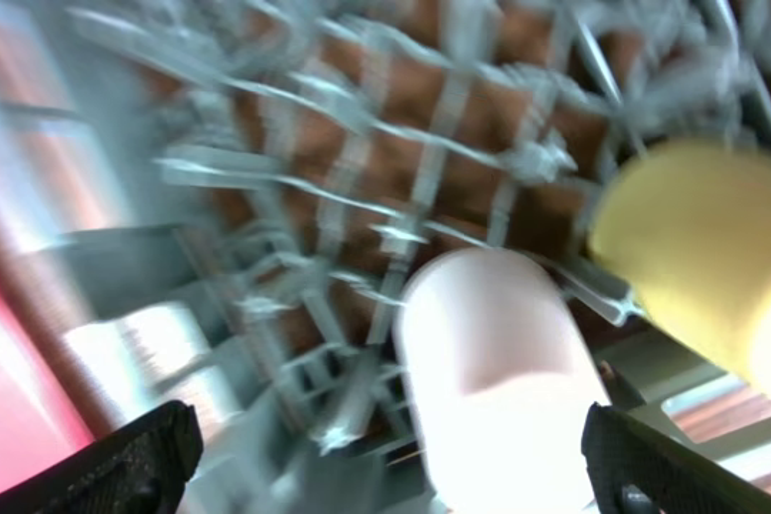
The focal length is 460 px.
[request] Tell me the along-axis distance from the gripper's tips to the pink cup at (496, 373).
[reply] roughly 36 mm
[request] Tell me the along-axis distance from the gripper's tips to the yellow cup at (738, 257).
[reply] roughly 45 mm
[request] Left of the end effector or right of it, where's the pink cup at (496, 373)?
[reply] right
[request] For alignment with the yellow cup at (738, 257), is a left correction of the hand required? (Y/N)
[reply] N
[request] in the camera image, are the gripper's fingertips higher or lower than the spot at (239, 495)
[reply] higher
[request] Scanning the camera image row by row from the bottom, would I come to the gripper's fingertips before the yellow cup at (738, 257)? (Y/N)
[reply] Y
